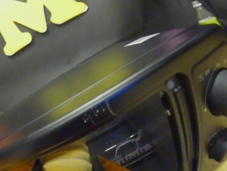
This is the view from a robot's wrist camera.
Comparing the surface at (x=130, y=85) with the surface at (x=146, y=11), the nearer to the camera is the surface at (x=130, y=85).
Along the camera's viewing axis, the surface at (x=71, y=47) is 46 centimetres out.
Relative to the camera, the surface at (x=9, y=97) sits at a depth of 42 centimetres.
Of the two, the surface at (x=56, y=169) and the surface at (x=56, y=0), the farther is the surface at (x=56, y=0).
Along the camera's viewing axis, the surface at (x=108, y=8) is 49 centimetres out.
